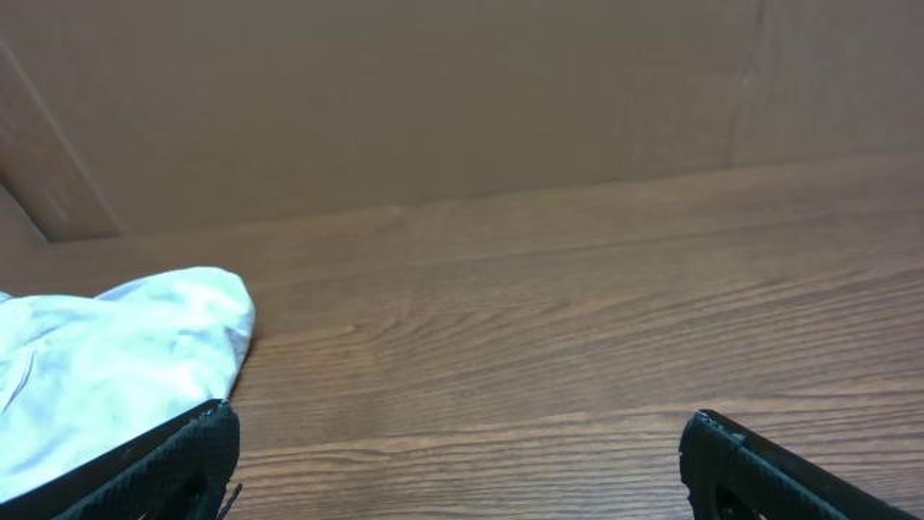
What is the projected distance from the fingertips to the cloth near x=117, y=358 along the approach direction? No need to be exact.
About 18 cm
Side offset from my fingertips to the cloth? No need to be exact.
Left by 23 cm
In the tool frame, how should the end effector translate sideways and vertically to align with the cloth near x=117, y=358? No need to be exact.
Left by 23 cm; down by 12 cm
